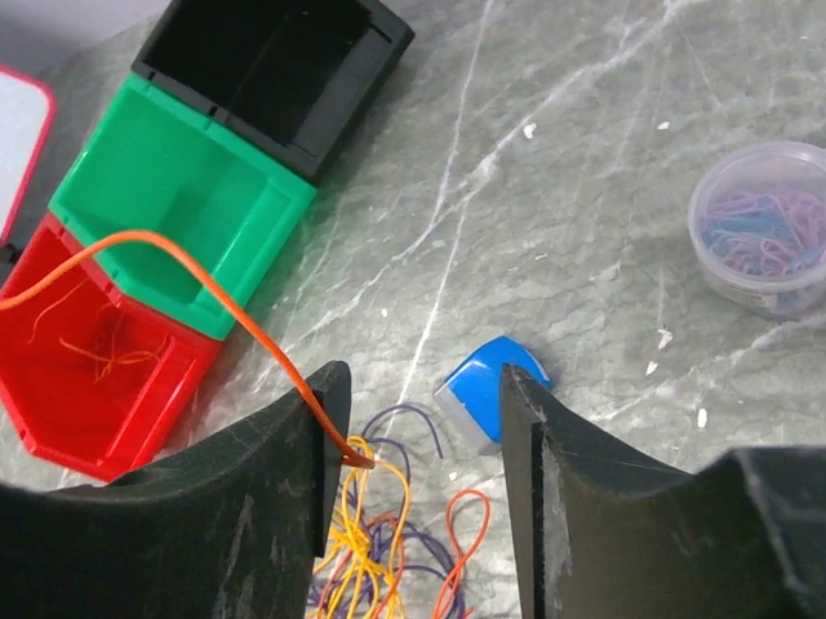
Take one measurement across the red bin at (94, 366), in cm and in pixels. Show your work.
Actual span ≈ 11.8 cm
Opposite edges: (28, 451), (127, 298)
Apparent span = √((127 - 28)² + (451 - 298)²) = 182 px
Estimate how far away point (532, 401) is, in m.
0.11
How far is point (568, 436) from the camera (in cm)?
9.2
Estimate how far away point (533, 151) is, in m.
0.33
